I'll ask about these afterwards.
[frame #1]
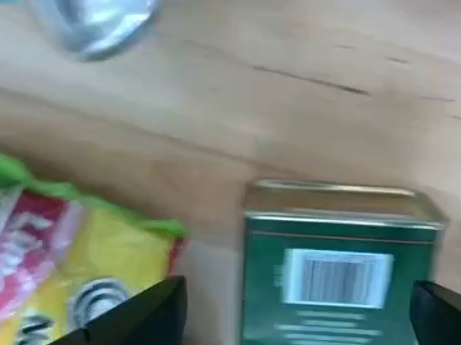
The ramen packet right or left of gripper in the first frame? left
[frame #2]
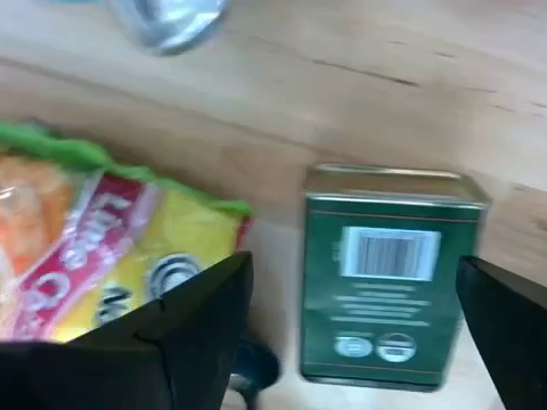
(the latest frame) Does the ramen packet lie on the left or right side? left
